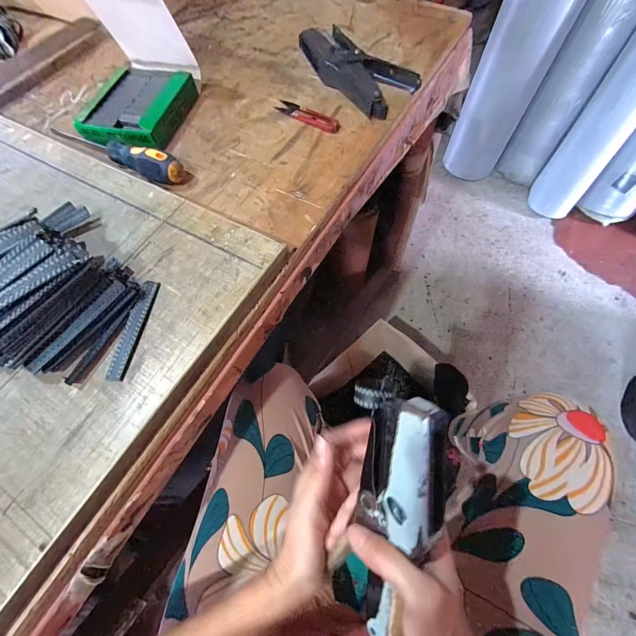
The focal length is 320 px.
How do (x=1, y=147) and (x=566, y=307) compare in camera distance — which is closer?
(x=1, y=147)

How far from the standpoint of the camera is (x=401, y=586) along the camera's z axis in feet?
0.650

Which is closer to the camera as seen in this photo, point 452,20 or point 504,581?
point 504,581

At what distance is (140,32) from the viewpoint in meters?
0.423

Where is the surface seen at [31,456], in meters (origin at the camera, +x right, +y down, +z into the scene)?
(-0.211, 0.102, 0.238)

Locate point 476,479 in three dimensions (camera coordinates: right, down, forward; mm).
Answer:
(194, 198, 396)

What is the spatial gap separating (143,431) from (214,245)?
173 mm

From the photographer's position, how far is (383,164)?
1.463 feet

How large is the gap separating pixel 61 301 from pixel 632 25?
1.644 meters

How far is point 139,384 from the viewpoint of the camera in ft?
0.843

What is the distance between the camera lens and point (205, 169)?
39.7 cm

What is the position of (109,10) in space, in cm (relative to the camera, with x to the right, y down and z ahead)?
(-26.3, -38.8, 40.7)

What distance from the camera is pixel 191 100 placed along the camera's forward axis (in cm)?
45.5

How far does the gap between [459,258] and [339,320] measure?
1.970 ft

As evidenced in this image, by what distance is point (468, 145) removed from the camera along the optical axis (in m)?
1.379

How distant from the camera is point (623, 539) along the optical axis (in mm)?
870

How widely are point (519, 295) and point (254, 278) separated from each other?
4.013 ft

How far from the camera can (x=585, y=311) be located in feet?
3.808

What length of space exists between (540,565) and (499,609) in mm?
835

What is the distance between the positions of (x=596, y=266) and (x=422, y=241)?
68.9 centimetres

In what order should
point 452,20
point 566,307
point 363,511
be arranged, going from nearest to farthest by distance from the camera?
point 363,511 < point 452,20 < point 566,307

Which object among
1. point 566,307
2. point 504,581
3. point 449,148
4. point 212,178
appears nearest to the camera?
point 504,581

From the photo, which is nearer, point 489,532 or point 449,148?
point 489,532
